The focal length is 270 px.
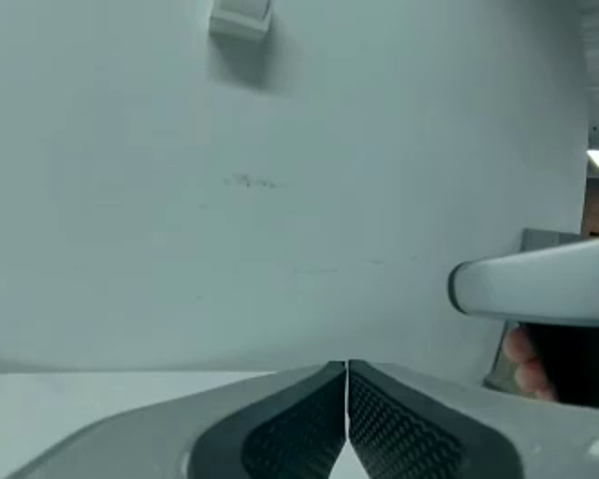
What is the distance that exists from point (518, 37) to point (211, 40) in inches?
42.18

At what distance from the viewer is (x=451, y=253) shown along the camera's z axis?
26.03 inches

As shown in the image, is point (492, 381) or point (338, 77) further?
point (492, 381)

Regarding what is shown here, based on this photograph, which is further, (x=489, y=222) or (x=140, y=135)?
(x=489, y=222)

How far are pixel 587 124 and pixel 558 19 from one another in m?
0.73

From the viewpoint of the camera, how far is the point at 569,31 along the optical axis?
2.827ft

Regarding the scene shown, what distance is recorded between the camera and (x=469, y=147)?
0.63 meters

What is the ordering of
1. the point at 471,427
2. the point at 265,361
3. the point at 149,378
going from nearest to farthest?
the point at 471,427, the point at 149,378, the point at 265,361

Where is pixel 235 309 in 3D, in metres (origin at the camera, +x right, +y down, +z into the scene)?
(-0.112, 0.120, 0.470)

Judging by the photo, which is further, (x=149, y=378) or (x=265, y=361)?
(x=265, y=361)

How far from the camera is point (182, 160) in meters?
0.40

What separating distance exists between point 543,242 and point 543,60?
0.82 metres

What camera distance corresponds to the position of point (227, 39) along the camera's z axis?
0.38 metres

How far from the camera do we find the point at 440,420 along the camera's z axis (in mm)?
63

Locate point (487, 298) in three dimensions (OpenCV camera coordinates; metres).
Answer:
(0.073, 0.024, 0.091)

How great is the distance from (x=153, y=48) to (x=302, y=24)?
0.831 ft

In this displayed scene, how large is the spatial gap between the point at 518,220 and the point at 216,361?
1.03 metres

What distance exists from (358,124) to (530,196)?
0.84 metres

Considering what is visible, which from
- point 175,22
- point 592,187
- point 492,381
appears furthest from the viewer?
point 592,187

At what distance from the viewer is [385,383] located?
0.09 metres

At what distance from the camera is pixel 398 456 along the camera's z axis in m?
0.07

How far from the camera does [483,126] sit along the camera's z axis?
2.101 feet

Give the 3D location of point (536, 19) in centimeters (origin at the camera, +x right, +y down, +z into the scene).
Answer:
(98.8, -98.5, 70.3)
